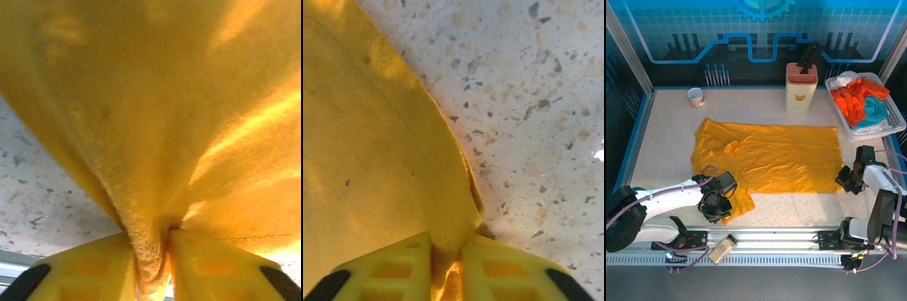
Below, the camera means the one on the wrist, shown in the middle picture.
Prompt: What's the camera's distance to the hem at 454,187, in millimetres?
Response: The hem at 454,187 sits about 82 millimetres away.

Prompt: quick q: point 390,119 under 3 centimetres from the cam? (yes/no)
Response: no

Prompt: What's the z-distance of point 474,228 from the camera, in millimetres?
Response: I'd say 83 millimetres.

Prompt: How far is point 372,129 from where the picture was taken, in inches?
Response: Maybe 3.3 inches.

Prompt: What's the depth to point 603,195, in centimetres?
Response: 7.6 centimetres from the camera.

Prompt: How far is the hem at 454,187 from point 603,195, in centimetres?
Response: The distance is about 4.6 centimetres.

